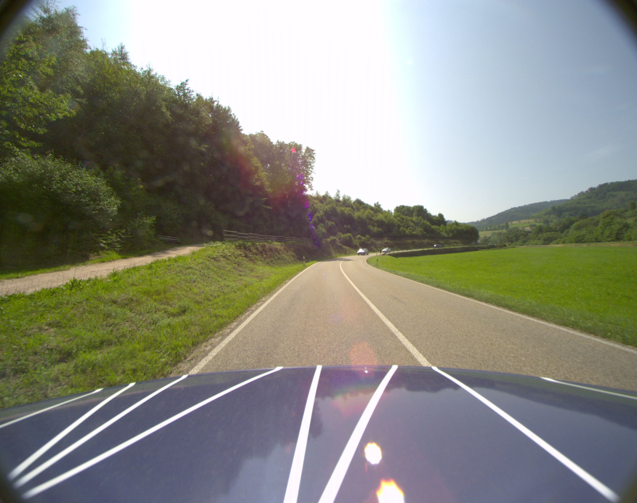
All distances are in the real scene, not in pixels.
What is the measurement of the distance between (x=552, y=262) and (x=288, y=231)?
42.0 m

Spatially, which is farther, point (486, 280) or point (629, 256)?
point (629, 256)

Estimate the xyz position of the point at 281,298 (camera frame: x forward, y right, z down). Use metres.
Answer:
(8.22, -1.41, 1.64)

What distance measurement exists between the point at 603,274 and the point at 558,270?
3.88m

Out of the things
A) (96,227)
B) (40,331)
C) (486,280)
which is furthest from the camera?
(486,280)

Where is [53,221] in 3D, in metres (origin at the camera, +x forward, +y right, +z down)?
(8.30, -9.86, -1.20)

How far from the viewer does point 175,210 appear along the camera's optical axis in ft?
62.8

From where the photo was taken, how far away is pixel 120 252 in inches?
415

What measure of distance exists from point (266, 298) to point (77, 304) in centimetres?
491

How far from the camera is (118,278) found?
6.73 metres

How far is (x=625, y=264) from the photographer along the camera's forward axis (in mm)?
19719

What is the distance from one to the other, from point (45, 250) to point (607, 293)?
75.1 ft

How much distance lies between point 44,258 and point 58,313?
20.9 ft

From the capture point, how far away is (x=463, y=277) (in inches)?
722

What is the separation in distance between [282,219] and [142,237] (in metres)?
43.9

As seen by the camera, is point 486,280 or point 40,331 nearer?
point 40,331

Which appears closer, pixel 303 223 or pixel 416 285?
pixel 416 285

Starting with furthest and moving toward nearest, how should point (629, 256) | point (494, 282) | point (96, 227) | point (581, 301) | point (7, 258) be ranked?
point (629, 256) → point (494, 282) → point (96, 227) → point (581, 301) → point (7, 258)

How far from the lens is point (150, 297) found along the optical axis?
18.2ft

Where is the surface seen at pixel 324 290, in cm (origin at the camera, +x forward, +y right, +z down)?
(953, 22, 157)

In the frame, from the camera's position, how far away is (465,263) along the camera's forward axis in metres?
34.8

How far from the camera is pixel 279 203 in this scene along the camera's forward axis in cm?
5526

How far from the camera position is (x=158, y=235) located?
16.8m
